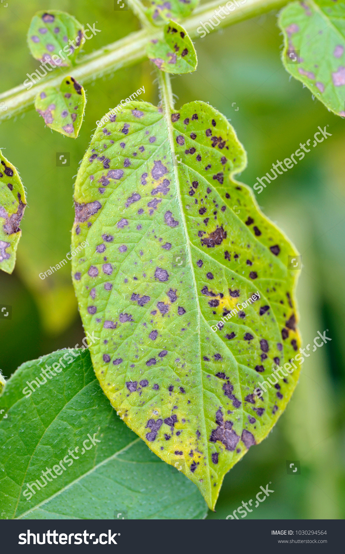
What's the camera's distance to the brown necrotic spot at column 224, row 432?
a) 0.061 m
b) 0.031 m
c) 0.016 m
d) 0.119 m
d
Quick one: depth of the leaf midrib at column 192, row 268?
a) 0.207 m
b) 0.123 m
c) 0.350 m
b
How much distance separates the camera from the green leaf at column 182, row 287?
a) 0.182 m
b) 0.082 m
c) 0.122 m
c
